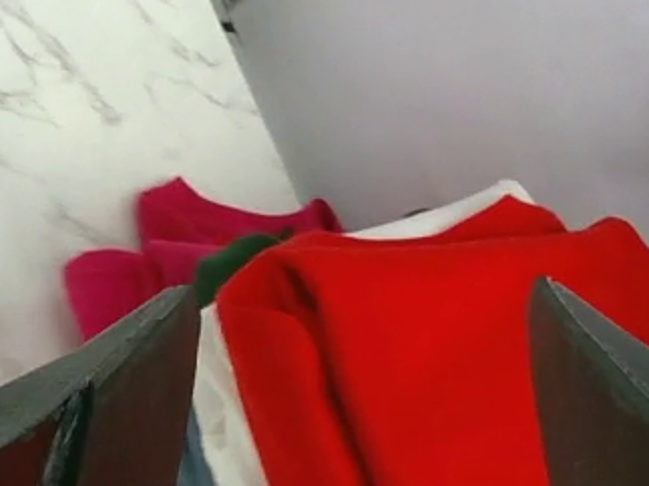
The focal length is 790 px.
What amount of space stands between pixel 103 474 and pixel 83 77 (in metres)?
0.33

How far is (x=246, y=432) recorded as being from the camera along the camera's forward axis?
233mm

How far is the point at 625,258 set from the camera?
37.5 centimetres

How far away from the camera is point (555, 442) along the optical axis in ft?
0.42

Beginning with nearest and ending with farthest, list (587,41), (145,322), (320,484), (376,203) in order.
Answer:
(145,322), (320,484), (587,41), (376,203)

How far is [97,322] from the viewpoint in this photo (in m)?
0.31

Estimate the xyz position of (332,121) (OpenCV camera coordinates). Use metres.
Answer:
(0.006, -0.089, 0.572)

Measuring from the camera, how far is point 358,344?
22.4cm

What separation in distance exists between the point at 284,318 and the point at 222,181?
0.25m

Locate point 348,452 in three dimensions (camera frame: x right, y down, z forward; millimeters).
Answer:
(7, 56, 212)

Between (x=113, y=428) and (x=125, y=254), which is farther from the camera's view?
(x=125, y=254)

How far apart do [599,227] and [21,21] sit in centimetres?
30.1

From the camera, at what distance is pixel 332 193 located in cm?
58.3

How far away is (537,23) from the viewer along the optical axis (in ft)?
1.58

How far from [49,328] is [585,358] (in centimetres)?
26.6

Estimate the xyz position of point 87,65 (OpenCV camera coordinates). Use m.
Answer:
(-0.120, -0.091, 0.404)

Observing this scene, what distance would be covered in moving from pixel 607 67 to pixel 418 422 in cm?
31.9

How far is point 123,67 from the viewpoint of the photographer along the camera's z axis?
424 millimetres

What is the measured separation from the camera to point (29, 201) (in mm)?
346

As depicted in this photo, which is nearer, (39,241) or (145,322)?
(145,322)

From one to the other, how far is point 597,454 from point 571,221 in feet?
1.34

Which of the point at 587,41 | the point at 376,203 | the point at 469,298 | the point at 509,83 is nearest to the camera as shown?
the point at 469,298

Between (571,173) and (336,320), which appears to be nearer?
(336,320)
